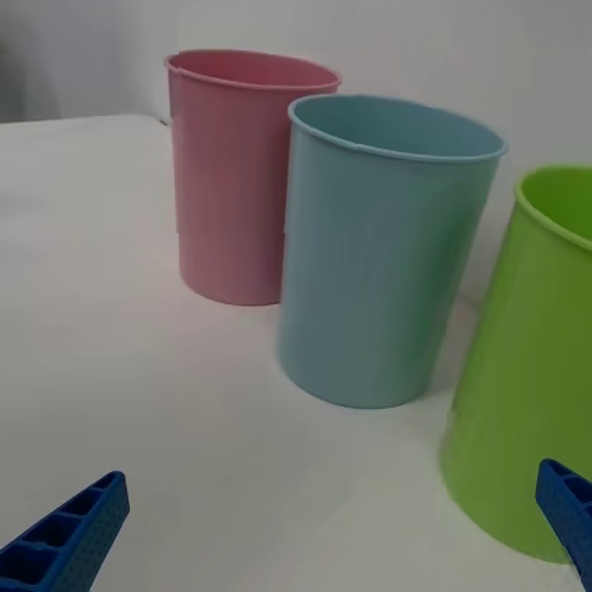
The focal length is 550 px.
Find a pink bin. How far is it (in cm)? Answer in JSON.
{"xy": [231, 131], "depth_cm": 47.5}
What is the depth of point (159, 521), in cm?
35.7
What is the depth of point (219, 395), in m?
0.46
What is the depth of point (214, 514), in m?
0.37
